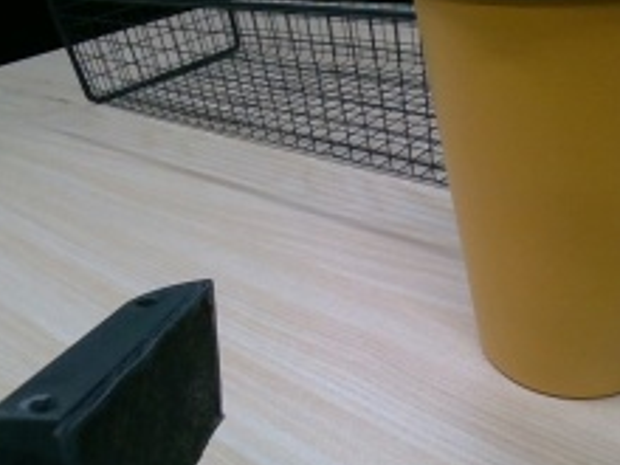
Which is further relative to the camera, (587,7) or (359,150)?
(359,150)

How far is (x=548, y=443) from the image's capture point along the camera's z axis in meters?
0.150

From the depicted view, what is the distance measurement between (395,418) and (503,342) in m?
0.037

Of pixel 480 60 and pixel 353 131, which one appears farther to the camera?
pixel 353 131

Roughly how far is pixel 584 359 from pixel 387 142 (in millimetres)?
205

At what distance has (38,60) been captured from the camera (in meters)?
0.672

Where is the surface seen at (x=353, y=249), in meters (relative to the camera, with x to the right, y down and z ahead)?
(0.019, 0.007, 0.252)

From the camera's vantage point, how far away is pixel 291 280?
0.241 metres

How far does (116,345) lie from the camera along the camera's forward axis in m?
0.074

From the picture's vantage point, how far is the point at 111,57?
2.051 ft

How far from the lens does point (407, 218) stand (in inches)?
10.46

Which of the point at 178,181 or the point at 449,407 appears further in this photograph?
the point at 178,181

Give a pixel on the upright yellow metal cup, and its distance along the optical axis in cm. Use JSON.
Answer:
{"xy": [593, 147], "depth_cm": 11.5}

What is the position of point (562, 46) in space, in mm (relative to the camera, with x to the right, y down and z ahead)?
(45, -34, 106)

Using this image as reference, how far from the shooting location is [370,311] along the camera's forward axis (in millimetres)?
215

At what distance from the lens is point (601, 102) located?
109mm

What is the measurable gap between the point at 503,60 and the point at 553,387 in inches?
3.69
